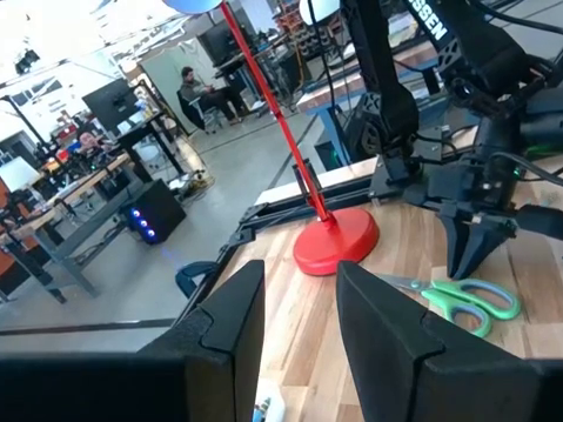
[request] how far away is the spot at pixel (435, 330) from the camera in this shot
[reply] 0.07 metres
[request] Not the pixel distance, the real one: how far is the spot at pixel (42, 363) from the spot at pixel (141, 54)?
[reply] 5.95 metres
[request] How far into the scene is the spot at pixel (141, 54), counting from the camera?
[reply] 5.22 metres
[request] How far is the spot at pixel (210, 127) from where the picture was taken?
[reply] 5.73 metres
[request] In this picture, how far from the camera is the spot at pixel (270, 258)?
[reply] 0.73 metres
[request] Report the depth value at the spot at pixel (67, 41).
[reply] 4.72 metres
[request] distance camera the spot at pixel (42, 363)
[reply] 0.03 metres
